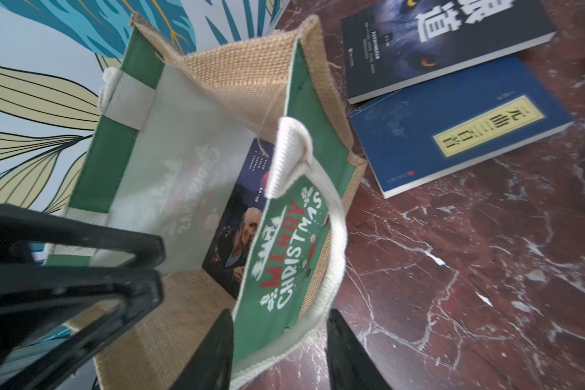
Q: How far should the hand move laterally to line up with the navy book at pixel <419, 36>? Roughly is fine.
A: right by 19 centimeters
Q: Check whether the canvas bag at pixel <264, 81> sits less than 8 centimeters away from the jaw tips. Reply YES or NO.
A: NO
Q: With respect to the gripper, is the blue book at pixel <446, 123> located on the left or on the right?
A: right
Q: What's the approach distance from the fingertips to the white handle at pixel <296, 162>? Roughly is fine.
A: 5 centimeters
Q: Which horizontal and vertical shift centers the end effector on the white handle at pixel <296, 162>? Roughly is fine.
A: right by 1 centimeter / up by 5 centimeters
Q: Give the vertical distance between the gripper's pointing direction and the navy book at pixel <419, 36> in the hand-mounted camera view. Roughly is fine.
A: up by 12 centimeters
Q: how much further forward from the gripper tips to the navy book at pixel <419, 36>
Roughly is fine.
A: 30 centimeters
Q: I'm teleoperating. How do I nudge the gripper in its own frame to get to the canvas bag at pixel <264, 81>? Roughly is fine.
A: left by 1 centimeter, up by 8 centimeters and forward by 10 centimeters
